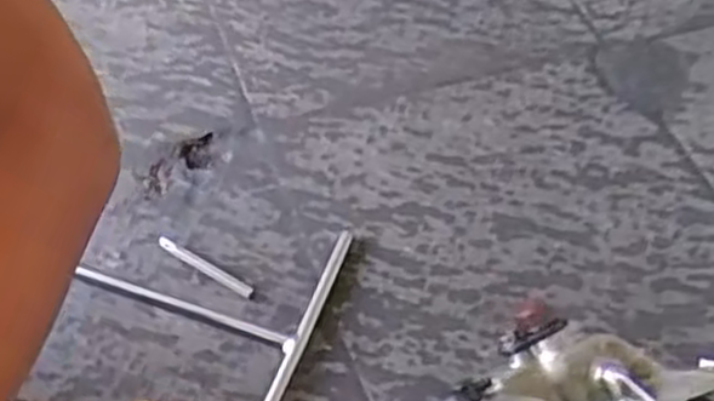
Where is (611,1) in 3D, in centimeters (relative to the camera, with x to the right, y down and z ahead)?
(20.9, -16.5, 85.1)

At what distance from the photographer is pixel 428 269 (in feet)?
2.16

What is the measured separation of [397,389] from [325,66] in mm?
291

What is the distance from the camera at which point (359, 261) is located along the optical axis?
2.161 feet

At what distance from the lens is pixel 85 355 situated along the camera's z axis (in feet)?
1.95

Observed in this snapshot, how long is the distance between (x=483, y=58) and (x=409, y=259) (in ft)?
0.69

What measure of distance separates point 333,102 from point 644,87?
239 mm

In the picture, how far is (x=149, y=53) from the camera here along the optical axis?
78.0 cm

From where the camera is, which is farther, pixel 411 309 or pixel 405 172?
pixel 405 172

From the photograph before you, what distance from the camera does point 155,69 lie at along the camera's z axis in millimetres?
766

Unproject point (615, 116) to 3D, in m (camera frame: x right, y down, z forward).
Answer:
(0.192, -0.062, 0.766)

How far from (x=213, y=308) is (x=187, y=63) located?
23.5 cm

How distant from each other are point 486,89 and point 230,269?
263mm

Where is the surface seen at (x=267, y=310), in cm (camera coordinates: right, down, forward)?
(-5.9, 7.3, 62.3)

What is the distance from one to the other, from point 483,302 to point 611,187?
0.14 metres

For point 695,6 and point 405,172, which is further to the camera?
point 695,6

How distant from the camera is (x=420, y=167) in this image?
0.71 metres

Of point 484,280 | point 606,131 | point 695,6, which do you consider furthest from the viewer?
point 695,6

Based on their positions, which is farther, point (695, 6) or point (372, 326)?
point (695, 6)

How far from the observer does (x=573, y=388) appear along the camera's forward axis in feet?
1.63

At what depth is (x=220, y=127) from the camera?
723 millimetres

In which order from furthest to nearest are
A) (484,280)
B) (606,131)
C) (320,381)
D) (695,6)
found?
1. (695,6)
2. (606,131)
3. (484,280)
4. (320,381)

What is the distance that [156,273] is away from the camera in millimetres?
634
